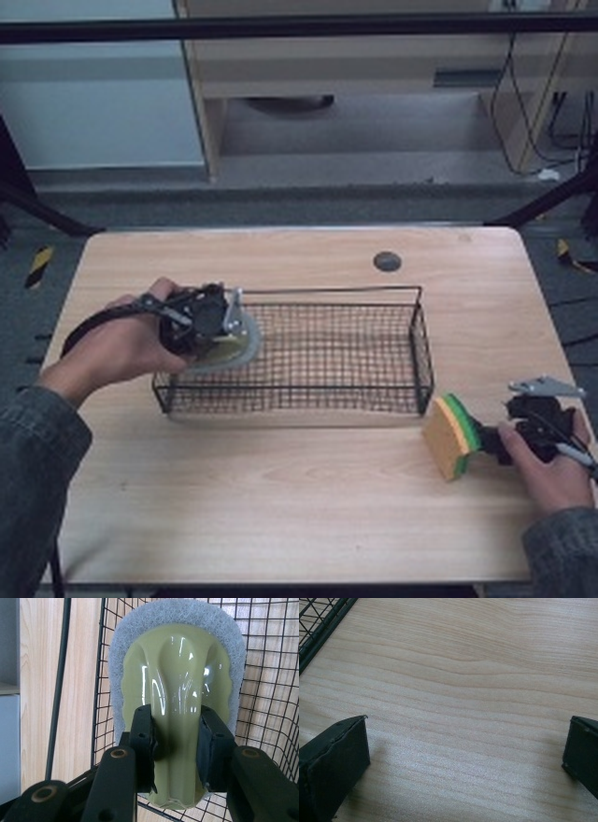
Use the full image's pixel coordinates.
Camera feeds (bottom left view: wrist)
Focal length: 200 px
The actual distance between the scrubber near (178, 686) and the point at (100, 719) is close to 0.198 metres.
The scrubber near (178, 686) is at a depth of 0.089 metres.
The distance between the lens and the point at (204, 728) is 0.084 metres.
